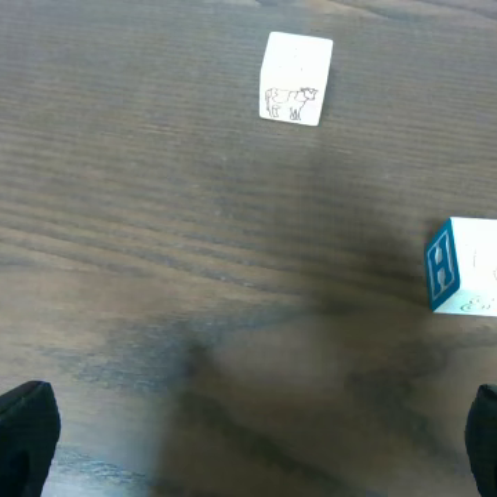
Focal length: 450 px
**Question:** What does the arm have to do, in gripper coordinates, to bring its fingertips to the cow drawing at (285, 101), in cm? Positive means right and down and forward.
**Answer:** +1.3, -4.1, +15.4

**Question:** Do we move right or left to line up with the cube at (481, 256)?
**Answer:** right

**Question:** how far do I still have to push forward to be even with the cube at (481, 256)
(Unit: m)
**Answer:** 0.077

